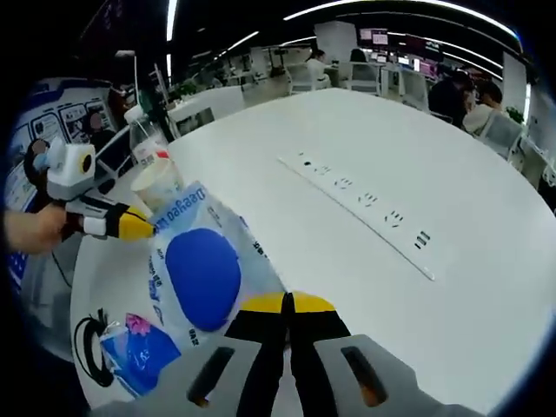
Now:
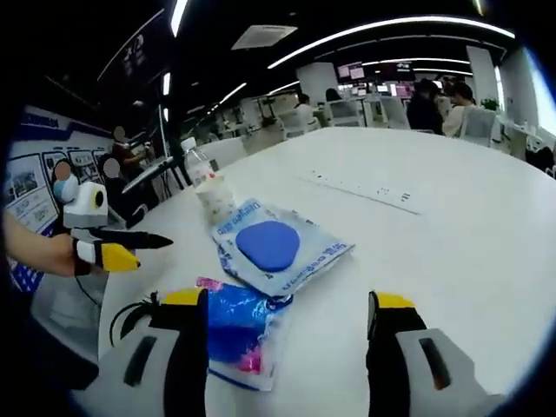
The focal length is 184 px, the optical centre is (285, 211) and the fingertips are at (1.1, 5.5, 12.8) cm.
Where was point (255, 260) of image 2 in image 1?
[180, 303]
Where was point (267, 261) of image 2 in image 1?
[191, 310]
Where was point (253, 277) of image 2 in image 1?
[176, 332]
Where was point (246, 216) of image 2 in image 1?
[185, 211]
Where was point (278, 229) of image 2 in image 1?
[216, 249]
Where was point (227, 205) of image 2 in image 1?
[171, 188]
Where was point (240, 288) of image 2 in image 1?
[167, 339]
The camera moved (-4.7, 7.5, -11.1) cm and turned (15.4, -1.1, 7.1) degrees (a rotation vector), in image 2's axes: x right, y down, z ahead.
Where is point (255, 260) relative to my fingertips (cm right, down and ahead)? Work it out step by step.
Match in image 1: (180, 303)
Lens distortion: too large to triangulate
Depth ≈ 22.2 cm
Right of the camera ≈ -3.8 cm
Down from the camera ≈ 6.1 cm
From the fingertips = (right, down, depth) - fingertips = (-3.8, 6.1, 22.2) - (1.1, 5.5, 12.8) = (-4.9, 0.6, 9.4) cm
Between the fingers? no
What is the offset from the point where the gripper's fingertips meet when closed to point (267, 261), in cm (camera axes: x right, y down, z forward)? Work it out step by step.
Match in image 1: (191, 310)
Lens distortion: too large to triangulate
Depth ≈ 21.6 cm
Right of the camera ≈ -2.3 cm
Down from the camera ≈ 6.0 cm
From the fingertips = (right, down, depth) - fingertips = (-2.3, 6.0, 21.6) - (1.1, 5.5, 12.8) = (-3.4, 0.5, 8.8) cm
Between the fingers? no
